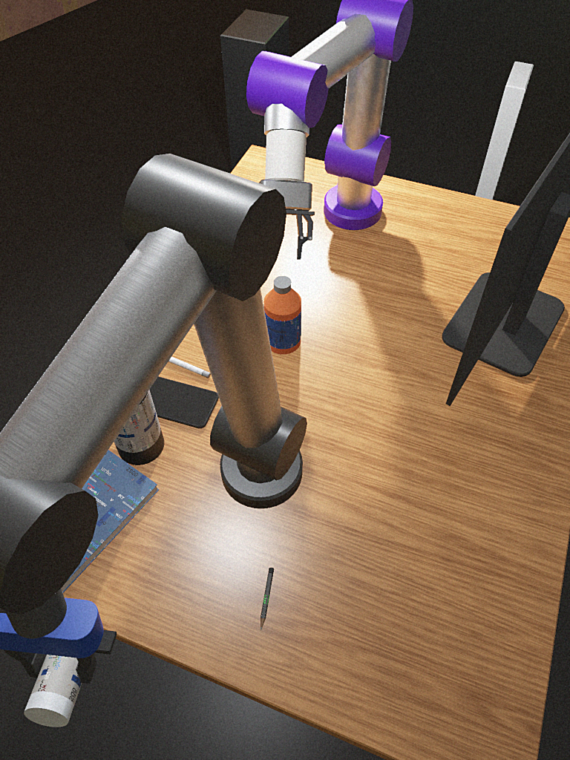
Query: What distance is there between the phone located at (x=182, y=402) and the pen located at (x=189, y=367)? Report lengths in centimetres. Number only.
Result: 7.5
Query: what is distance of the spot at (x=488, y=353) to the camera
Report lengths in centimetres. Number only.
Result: 114.4
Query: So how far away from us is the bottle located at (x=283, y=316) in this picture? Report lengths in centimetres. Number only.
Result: 107.9
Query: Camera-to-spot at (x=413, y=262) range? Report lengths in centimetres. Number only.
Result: 130.3
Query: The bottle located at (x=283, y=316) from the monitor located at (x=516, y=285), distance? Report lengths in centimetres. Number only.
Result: 38.5
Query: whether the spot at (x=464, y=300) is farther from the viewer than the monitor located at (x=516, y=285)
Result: yes
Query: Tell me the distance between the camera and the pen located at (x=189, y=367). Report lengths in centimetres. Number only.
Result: 113.1
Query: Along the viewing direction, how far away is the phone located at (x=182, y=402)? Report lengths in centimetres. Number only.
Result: 108.7
